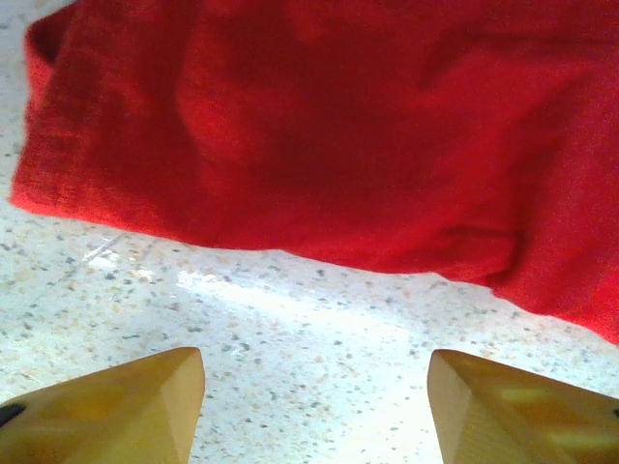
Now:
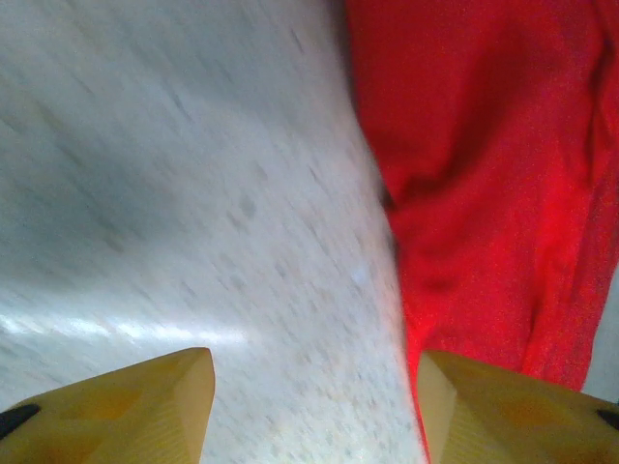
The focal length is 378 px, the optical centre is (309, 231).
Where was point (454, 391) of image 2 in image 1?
on the gripper
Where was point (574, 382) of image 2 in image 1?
out of view
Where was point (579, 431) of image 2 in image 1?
on the gripper
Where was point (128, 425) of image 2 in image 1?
on the gripper
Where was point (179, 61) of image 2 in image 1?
out of view
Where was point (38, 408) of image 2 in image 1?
on the gripper
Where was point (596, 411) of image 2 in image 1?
on the gripper
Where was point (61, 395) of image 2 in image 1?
on the gripper
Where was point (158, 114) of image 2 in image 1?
out of view
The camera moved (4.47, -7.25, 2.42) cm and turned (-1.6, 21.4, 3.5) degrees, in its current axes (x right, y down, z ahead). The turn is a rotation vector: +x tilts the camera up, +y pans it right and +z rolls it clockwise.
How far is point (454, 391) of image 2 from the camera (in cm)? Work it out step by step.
Same point in image 1: it moves with the camera, so can't triangulate
Depth ≈ 7.0 cm
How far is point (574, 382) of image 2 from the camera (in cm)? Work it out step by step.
Same point in image 1: out of view, so can't triangulate
Depth ≈ 35.7 cm
